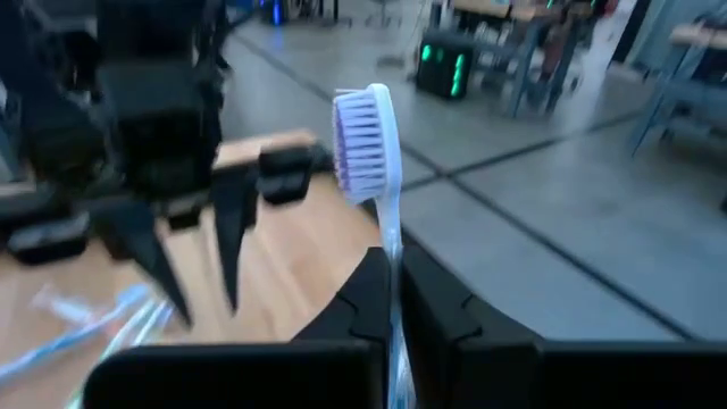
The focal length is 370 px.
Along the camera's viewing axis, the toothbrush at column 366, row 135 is 10 cm out.
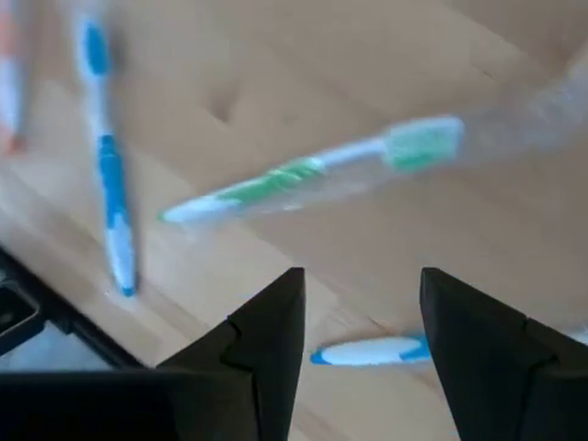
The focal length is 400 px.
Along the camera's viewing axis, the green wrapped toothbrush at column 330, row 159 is 18 cm out.
